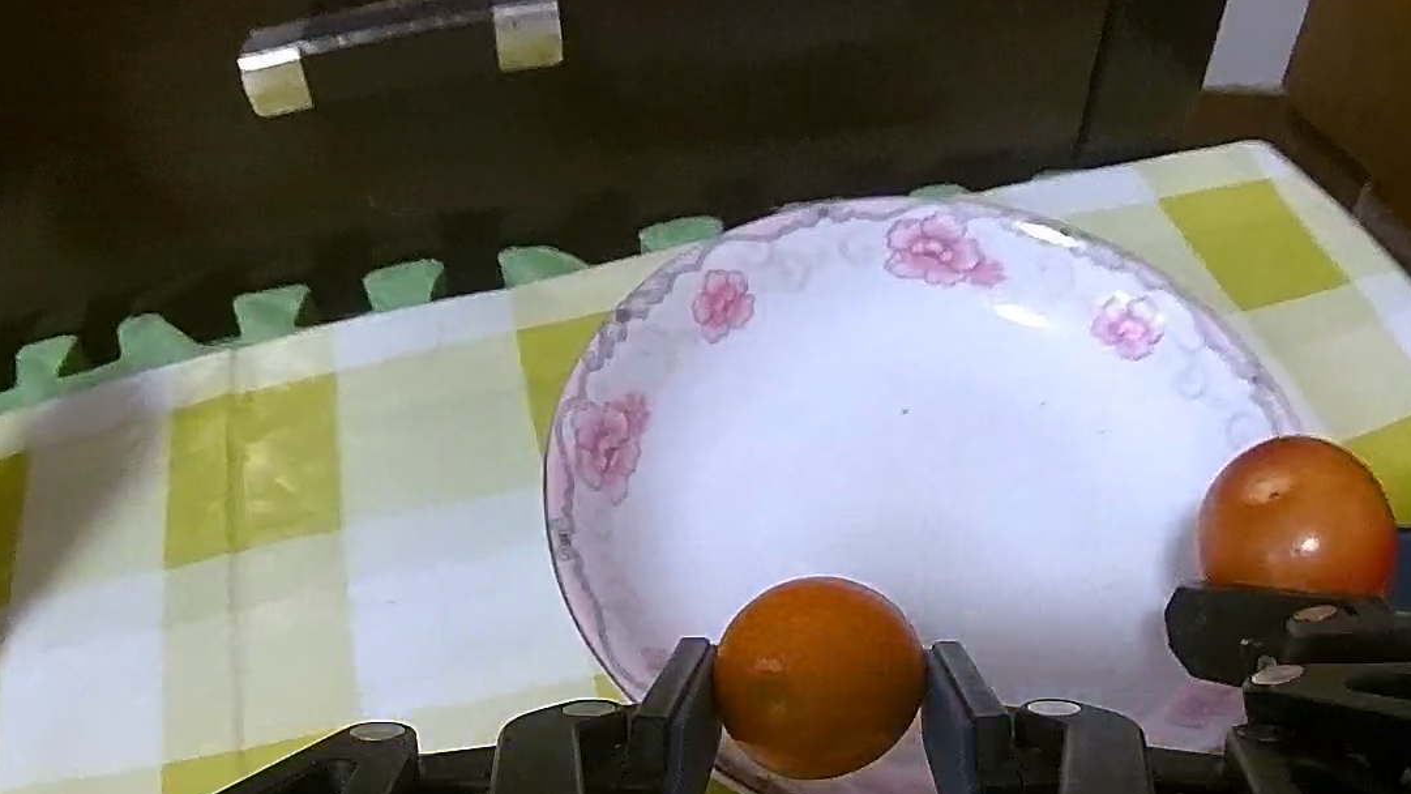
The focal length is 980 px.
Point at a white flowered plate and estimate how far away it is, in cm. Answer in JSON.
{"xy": [963, 410], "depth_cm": 26.5}
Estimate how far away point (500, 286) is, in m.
0.306
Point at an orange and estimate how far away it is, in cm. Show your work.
Position in the image: (819, 669)
Edges: (745, 749), (891, 603)
Size in pixels = √((891 − 745)² + (749 − 603)²) = 206 px
True size ≈ 3.2 cm
Distance from the camera = focal length × true size ÷ size in pixels = 980 × 3.2 ÷ 206 = 15.2 cm
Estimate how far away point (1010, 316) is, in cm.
27.7
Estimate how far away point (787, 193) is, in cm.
32.5
